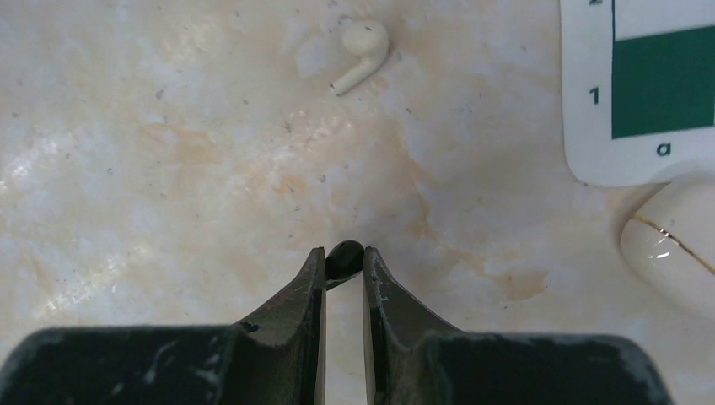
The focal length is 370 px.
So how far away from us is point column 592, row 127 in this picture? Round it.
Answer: Looks like 15 cm.
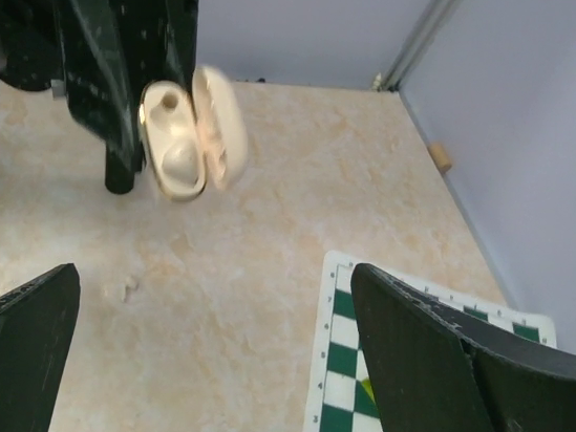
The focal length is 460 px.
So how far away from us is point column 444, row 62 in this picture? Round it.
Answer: Looks like 84 cm.
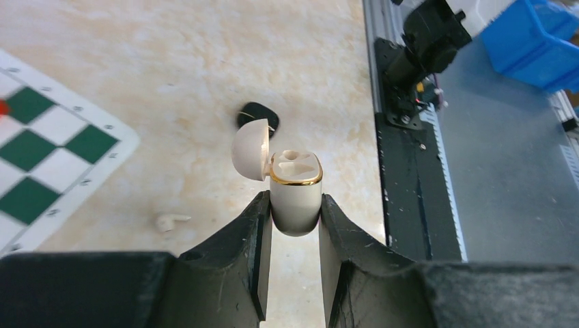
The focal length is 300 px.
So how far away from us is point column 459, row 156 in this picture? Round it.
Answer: Looks like 51 cm.
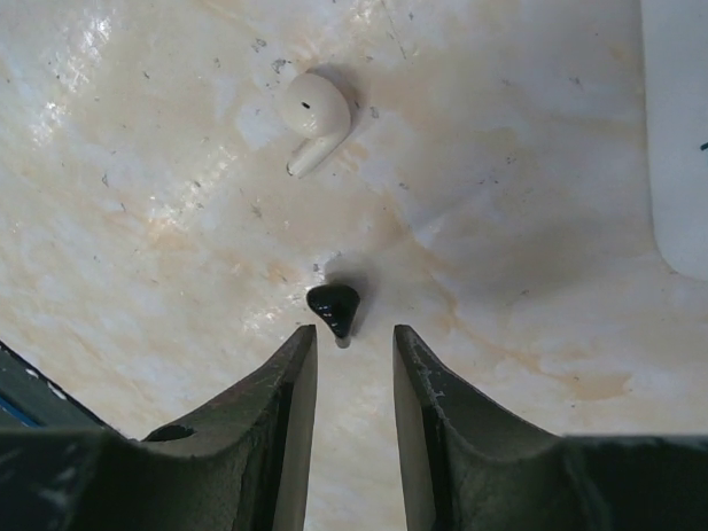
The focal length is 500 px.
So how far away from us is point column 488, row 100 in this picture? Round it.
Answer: Looks like 12 cm.
